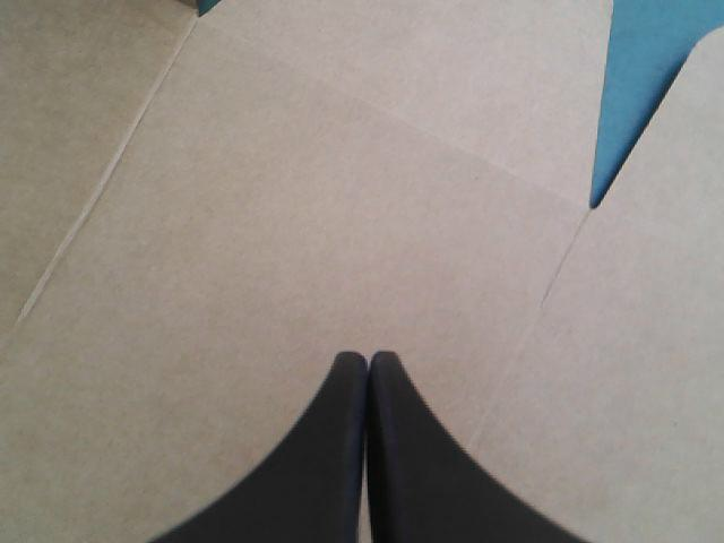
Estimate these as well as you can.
9.4 centimetres: is the point at (548, 503) farther than that from the camera? (yes/no)
yes
How much distance separates the camera from the point at (567, 68)?
23.5 centimetres
Who is nearer to the camera, the point at (363, 221) or the point at (281, 462)?
the point at (281, 462)
What is the depth value of the point at (466, 32)?
24.1 centimetres
